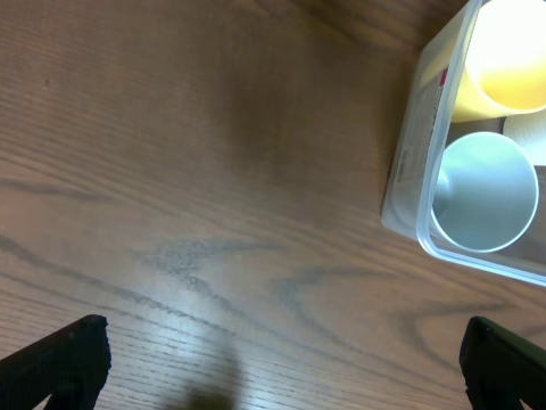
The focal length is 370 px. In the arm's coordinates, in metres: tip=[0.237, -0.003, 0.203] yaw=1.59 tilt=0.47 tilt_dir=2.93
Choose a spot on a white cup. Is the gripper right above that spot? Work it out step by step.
White cup: at (486, 197)
Going straight down, the gripper lands at: (249, 245)
Offset right in the image ~ 0.174 m
Offset up in the image ~ 0.042 m
Image right, in the arm's axes = (cos(yaw), sin(yaw)) = (cos(1.59), sin(1.59)) = (-0.019, 1.000)
Image up, in the arm's axes = (-sin(yaw), cos(yaw)) = (-1.000, -0.019)
Move = offset right * image right + offset up * image up = 0.174 * (-0.019, 1.000) + 0.042 * (-1.000, -0.019) = (-0.045, 0.173) m
Goal = tip + move = (0.237, -0.003) + (-0.045, 0.173) = (0.192, 0.170) m
Distance to move = sqrt((-0.045)**2 + 0.173**2) = 0.179 m
Lined up (within 0.02 m)? 0.179 >= 0.02, so no
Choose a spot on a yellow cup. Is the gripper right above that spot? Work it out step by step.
Yellow cup: at (521, 52)
Going straight down, the gripper lands at: (249, 245)
Offset right in the image ~ 0.185 m
Offset up in the image ~ 0.141 m
Image right, in the arm's axes = (cos(yaw), sin(yaw)) = (cos(1.59), sin(1.59)) = (-0.019, 1.000)
Image up, in the arm's axes = (-sin(yaw), cos(yaw)) = (-1.000, -0.019)
Move = offset right * image right + offset up * image up = 0.185 * (-0.019, 1.000) + 0.141 * (-1.000, -0.019) = (-0.145, 0.182) m
Goal = tip + move = (0.237, -0.003) + (-0.145, 0.182) = (0.092, 0.179) m
Distance to move = sqrt((-0.145)**2 + 0.182**2) = 0.233 m
Lined up (within 0.02 m)? 0.233 >= 0.02, so no
